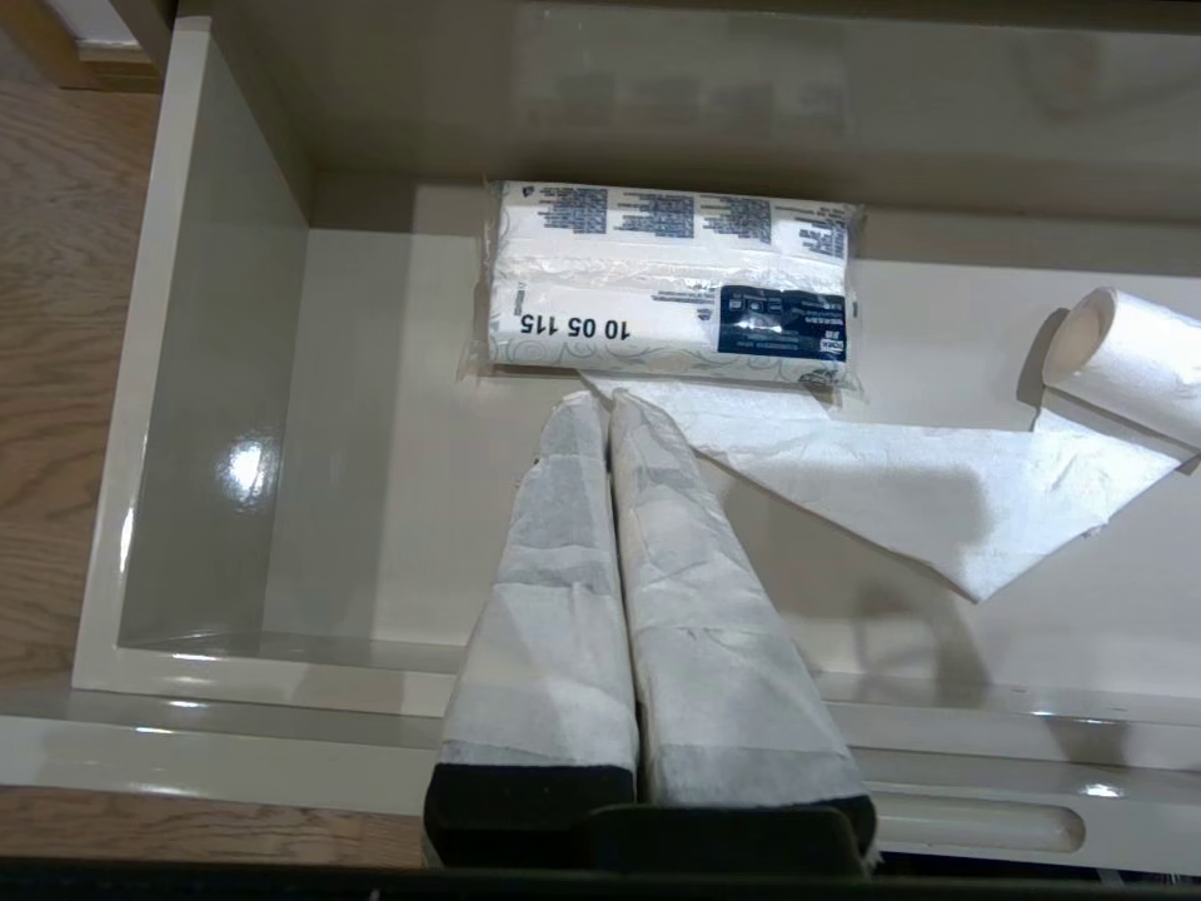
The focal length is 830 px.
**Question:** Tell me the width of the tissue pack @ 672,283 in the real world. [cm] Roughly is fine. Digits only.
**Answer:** 10

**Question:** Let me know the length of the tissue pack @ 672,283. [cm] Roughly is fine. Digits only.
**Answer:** 20

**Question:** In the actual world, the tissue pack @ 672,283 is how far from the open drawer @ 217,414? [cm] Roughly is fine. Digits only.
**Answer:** 24

